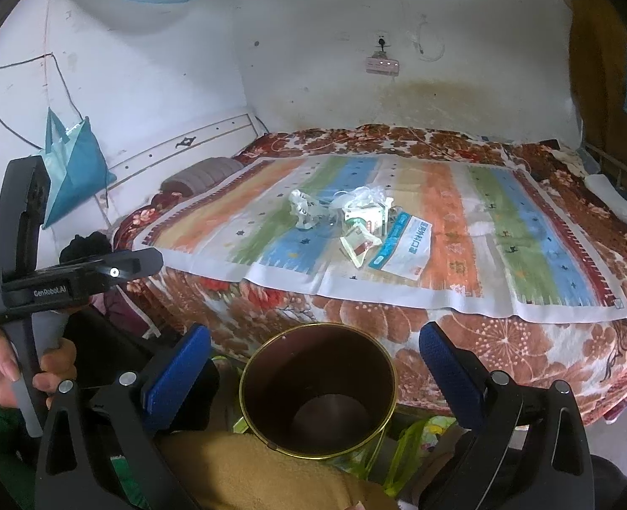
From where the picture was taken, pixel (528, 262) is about 402 mm away.
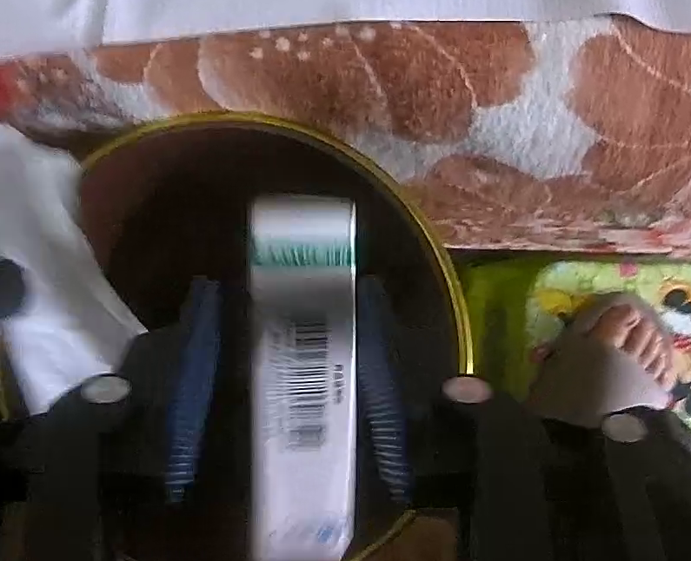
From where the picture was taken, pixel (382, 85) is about 218 mm away.
